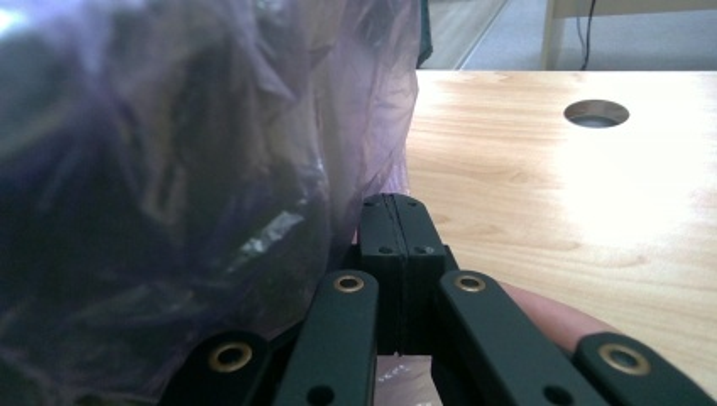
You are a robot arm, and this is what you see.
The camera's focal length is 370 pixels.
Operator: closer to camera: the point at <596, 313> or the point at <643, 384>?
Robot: the point at <643, 384>
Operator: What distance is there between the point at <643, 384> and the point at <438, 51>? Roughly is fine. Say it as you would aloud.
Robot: two thousand three hundred twenty-three millimetres
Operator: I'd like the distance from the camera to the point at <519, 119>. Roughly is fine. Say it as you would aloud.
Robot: three hundred forty-five millimetres
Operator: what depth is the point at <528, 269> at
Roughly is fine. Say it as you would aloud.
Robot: two hundred twenty-five millimetres
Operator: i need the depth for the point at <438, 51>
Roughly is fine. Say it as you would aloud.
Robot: two thousand one hundred thirty-eight millimetres
